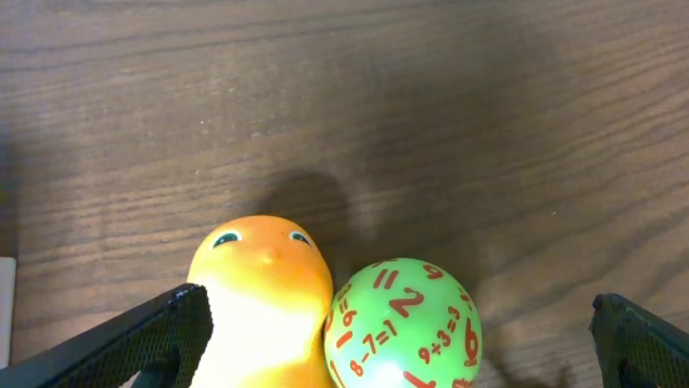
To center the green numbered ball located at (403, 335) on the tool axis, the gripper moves 0.2 cm right and 4.2 cm down.
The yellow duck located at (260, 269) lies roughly 7.8 cm from the fingertips.
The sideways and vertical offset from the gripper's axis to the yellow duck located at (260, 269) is 5.2 cm left and 2.5 cm down.
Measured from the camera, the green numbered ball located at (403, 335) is 14.5 cm away.
